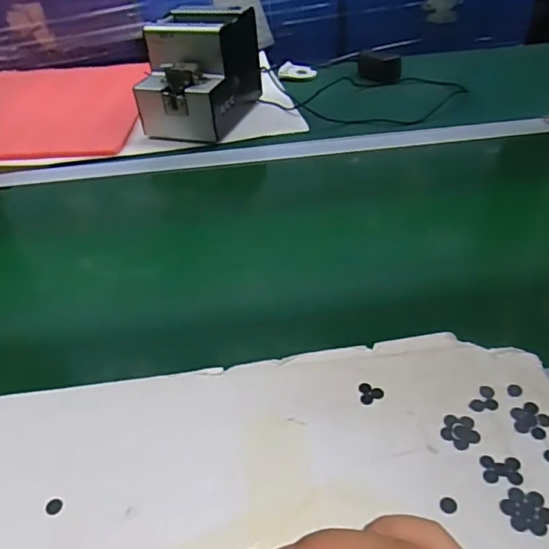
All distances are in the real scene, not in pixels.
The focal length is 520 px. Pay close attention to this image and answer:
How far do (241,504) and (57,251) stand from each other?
103.5cm

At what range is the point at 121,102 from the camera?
3.053 feet

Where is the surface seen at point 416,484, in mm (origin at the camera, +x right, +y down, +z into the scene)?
(93, 138, 341)

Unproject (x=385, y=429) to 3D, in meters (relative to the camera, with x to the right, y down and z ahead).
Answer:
(0.080, 0.112, 0.375)

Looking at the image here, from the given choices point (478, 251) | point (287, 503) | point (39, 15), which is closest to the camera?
point (287, 503)

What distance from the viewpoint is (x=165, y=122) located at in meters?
0.767

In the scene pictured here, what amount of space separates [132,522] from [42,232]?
1.011m

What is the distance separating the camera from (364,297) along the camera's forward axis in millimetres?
1285

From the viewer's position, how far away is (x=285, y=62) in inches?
38.28

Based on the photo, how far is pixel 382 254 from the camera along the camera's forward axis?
1.252m

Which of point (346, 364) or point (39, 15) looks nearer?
point (346, 364)

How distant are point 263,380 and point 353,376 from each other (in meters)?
0.072

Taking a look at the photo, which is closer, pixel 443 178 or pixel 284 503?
pixel 284 503

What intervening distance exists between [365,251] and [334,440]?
922mm

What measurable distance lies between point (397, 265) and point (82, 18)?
2.805ft

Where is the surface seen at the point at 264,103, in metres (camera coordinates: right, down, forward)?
(-0.016, -0.288, 0.873)

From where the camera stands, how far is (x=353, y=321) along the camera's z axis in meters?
1.301

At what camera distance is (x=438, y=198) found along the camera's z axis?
1176mm

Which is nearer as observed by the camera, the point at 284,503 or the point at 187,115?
the point at 284,503

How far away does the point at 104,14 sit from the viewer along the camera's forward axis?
1.015 meters

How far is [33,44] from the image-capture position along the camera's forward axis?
1.031m

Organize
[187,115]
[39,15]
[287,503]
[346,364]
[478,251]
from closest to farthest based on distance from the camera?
[287,503]
[346,364]
[187,115]
[39,15]
[478,251]

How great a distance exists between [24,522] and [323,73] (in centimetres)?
87.1
